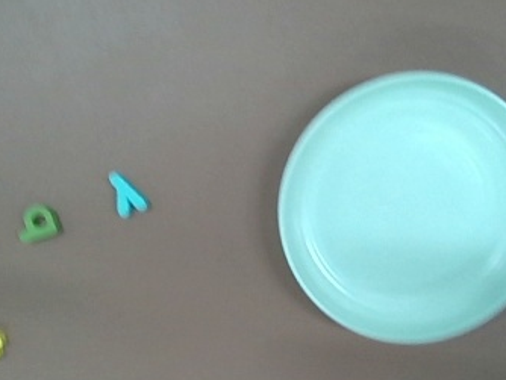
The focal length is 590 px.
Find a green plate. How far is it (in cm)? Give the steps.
Pixel: (417, 208)
Opposite edges: (415, 71), (415, 344)
Size in pixels = 344 - 71 = 273 px
Actual size ≈ 20.4 cm
Distance from the camera = focal length * actual size / size in pixels = 590 * 20.4 / 273 = 44.1 cm
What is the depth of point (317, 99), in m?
0.44
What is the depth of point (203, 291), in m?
0.48
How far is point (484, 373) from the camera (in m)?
0.48
